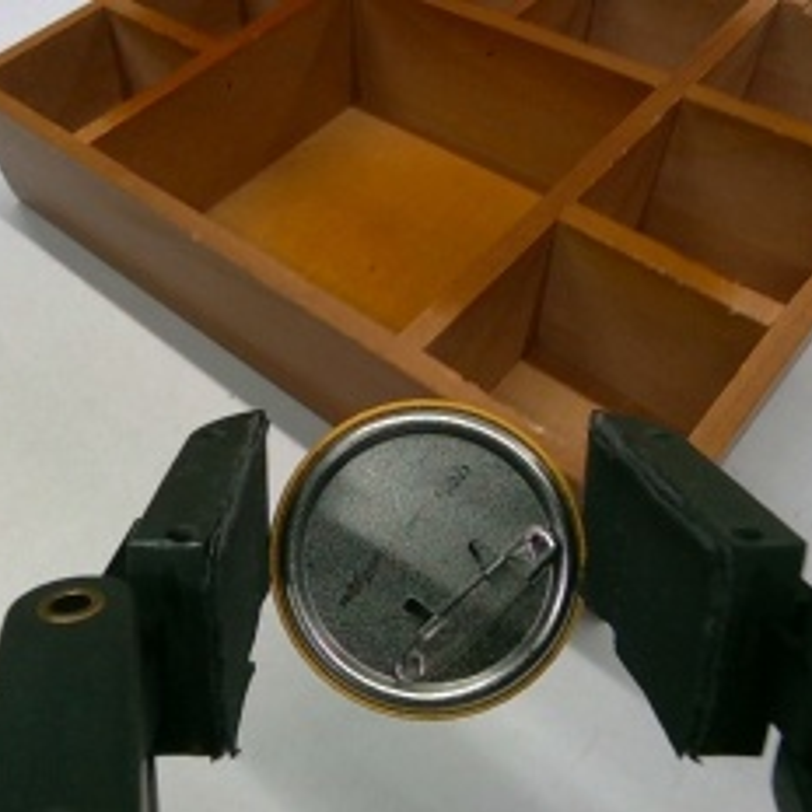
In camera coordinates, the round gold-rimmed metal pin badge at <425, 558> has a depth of 9.1 cm.
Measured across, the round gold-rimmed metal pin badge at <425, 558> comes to 3.6 cm.
